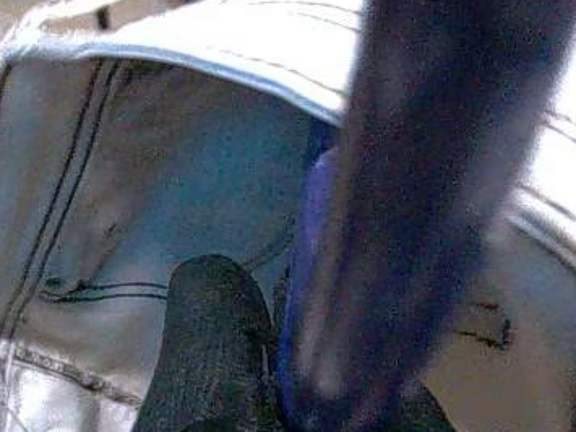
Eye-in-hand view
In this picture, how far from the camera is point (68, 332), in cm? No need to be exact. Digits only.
14
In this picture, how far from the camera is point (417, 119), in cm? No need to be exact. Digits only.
6
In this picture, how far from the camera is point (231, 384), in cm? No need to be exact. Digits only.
6
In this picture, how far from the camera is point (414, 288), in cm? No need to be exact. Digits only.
7
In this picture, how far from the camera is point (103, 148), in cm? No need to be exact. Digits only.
11
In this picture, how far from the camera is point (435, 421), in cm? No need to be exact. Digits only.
7
